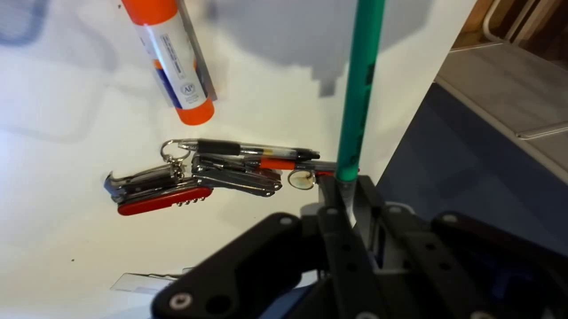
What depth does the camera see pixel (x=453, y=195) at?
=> 87.1 cm
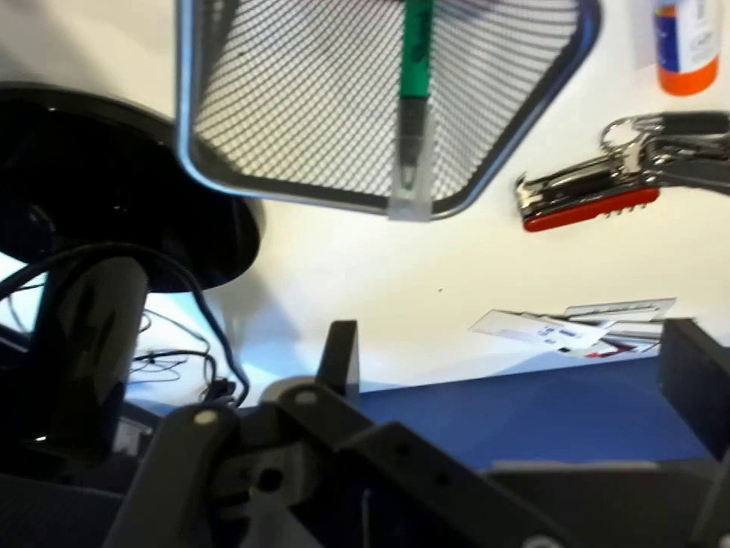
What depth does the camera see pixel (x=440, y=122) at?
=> 19.1 cm
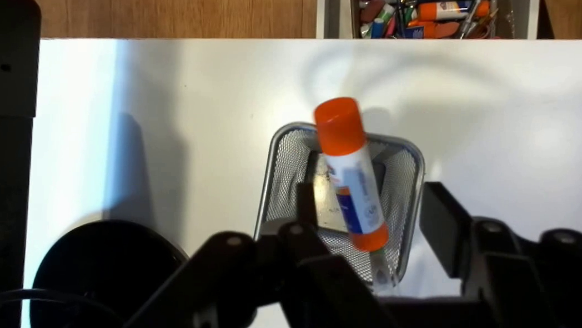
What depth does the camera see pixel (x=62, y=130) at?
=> 42.9 cm
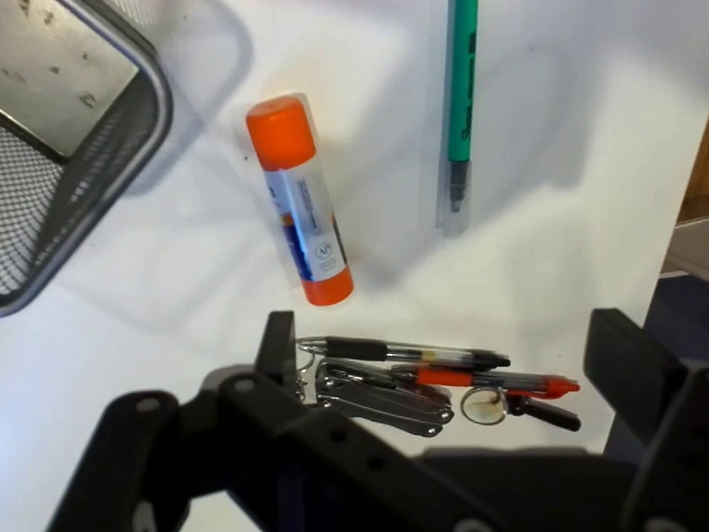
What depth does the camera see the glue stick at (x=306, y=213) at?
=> 25.5 cm
